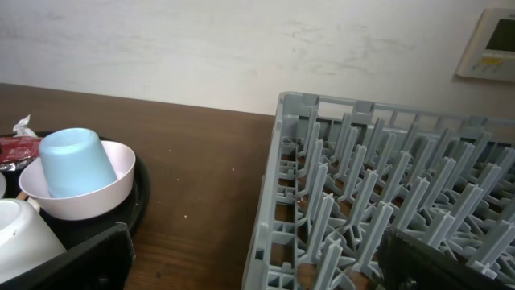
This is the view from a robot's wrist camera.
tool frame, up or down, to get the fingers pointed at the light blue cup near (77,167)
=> down
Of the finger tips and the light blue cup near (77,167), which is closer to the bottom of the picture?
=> the finger tips
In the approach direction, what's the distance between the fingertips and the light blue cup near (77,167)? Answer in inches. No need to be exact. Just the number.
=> 7
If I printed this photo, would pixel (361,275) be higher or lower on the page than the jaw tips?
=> lower
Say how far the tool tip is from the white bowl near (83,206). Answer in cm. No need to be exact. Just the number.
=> 27
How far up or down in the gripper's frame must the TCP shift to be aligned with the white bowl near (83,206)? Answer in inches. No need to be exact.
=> down by 4
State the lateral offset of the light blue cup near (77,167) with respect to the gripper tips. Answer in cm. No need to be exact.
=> left by 20
